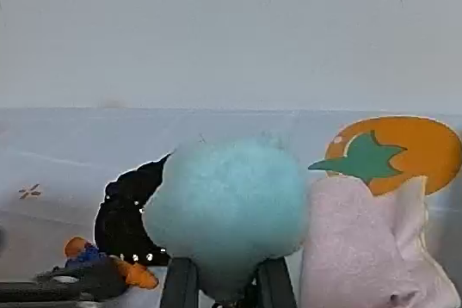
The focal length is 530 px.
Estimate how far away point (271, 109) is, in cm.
38.4
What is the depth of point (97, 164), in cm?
36.9
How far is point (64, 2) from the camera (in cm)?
41.1
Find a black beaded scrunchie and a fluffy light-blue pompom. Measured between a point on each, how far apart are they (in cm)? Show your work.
Black beaded scrunchie: at (121, 234), depth ≈ 22.5 cm
Fluffy light-blue pompom: at (226, 206), depth ≈ 11.6 cm
Difference in the image plane ≈ 5.2 cm
Depth difference = 22.5 - 11.6 = 10.9 cm
Straight-line distance = √(difference in the image plane² + depth difference²) = √(5.2² + 10.9²) = 12.1 cm
